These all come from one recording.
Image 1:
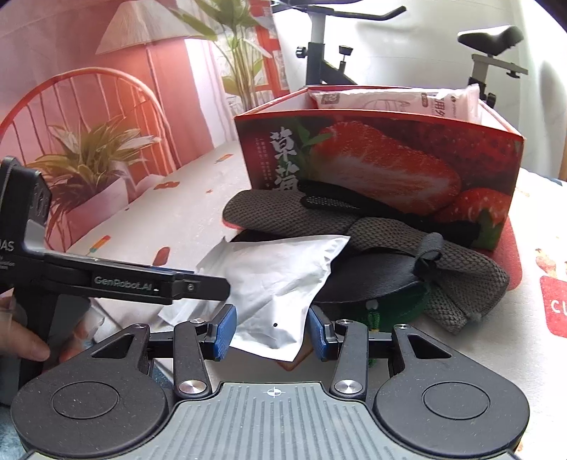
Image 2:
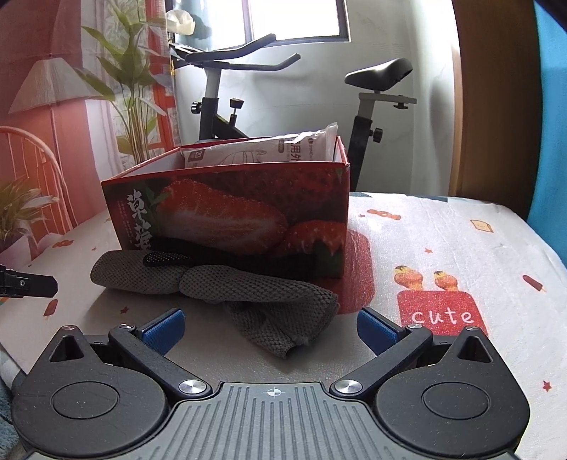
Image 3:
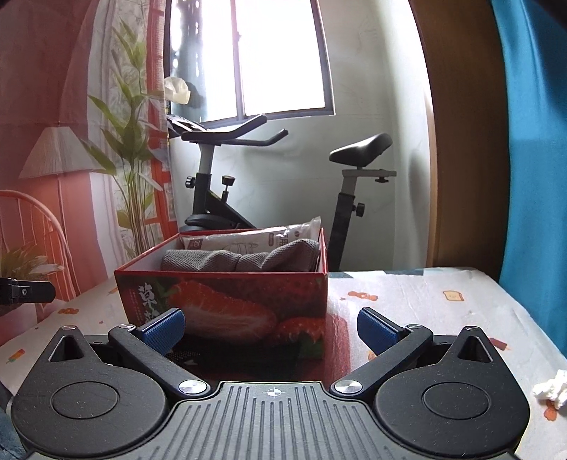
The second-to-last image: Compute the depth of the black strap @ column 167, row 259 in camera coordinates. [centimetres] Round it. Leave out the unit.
25

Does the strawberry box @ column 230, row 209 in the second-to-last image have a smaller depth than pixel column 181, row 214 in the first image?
Yes

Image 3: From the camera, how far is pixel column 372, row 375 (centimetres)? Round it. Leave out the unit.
7

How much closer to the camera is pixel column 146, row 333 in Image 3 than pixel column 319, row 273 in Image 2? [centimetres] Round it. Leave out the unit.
18

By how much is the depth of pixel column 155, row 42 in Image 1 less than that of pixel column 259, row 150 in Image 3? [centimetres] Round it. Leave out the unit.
84

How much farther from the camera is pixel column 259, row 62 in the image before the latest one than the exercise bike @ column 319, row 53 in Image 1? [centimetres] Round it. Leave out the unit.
25

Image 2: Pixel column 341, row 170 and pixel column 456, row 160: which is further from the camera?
pixel column 456, row 160

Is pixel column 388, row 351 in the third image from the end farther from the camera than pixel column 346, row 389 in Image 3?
Yes

